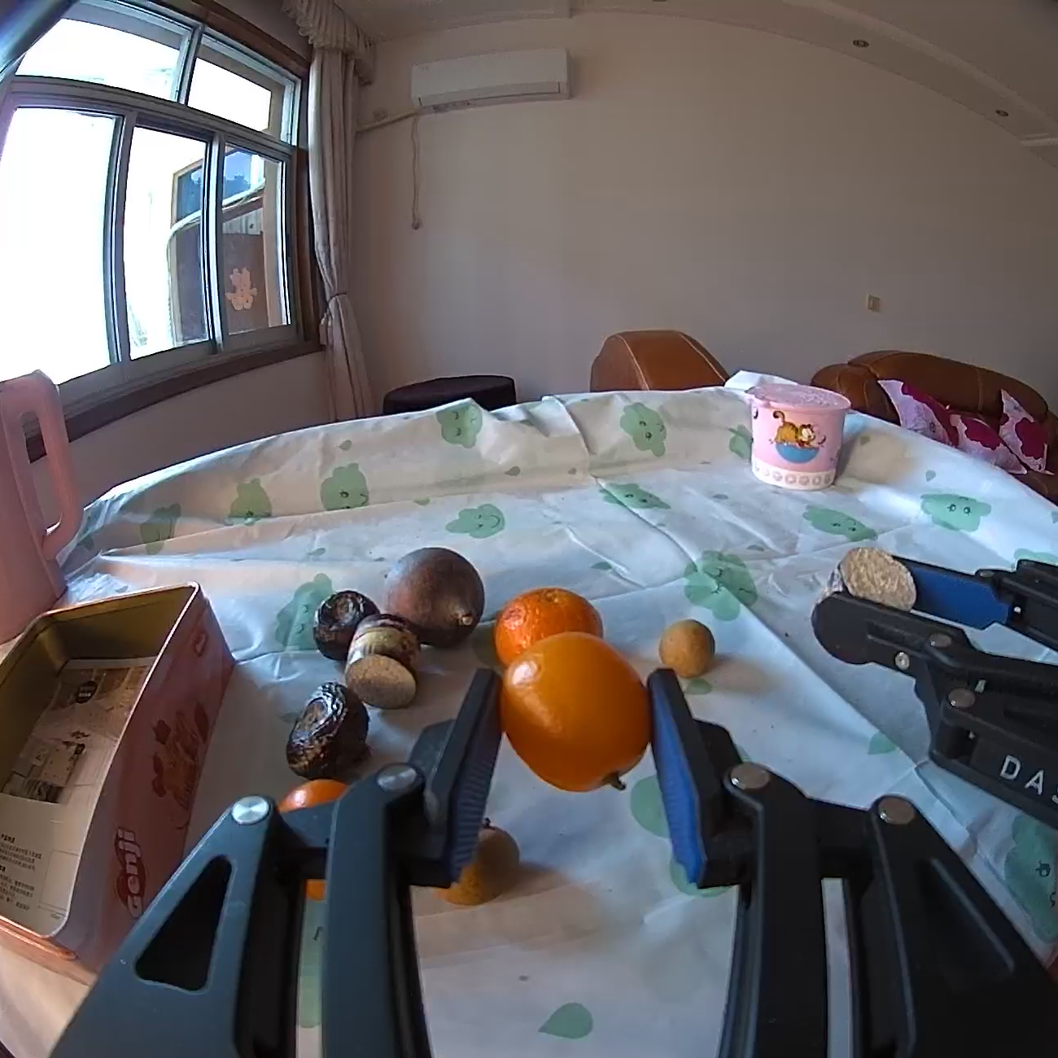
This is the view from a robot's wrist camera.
Getting the round orange fruit at <318, 788> to the smooth round orange at <576, 714> means moving it which way on screen, right or left? Return JSON.
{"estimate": "right"}
Would the robot find the smooth round orange at <576, 714> narrow enough for its fingers, which open to 56 millimetres? Return JSON.
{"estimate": true}
